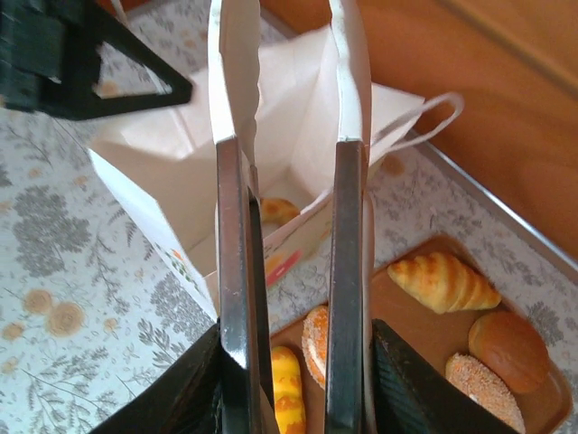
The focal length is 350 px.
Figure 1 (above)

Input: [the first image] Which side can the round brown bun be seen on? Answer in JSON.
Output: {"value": "right"}
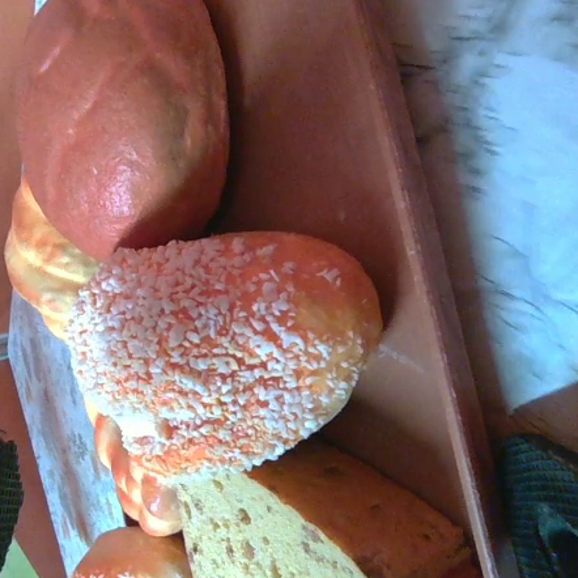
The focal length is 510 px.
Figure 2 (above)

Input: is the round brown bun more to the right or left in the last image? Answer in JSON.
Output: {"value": "left"}
